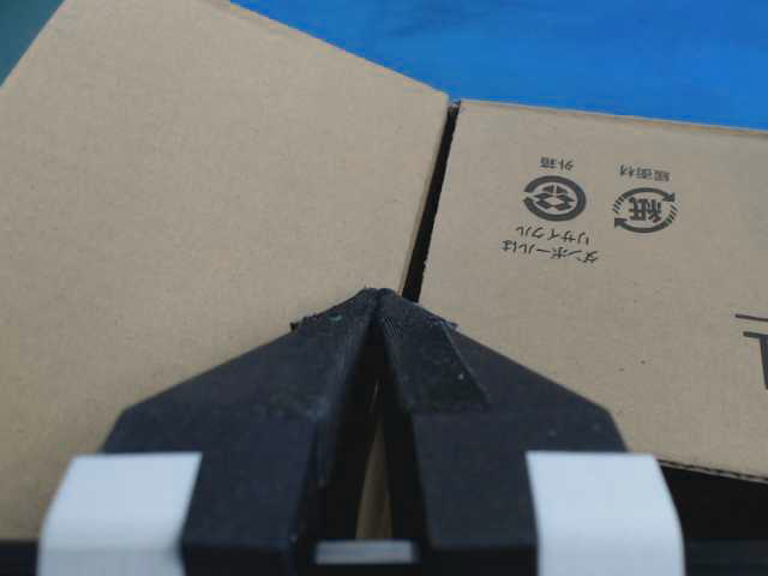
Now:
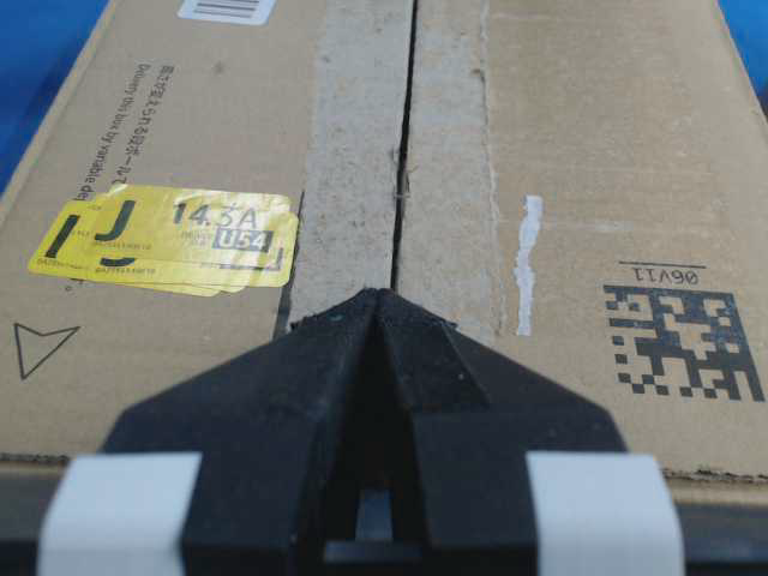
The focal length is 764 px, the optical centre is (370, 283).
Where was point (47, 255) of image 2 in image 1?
out of view
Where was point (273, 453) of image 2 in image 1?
on the gripper
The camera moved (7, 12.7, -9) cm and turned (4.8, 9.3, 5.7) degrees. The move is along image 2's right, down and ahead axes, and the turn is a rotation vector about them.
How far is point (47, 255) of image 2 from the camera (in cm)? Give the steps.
Same point in image 1: out of view, so can't triangulate
Estimated depth ≈ 18.4 cm
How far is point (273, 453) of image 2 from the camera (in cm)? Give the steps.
Same point in image 1: it moves with the camera, so can't triangulate
Estimated depth ≈ 7.1 cm
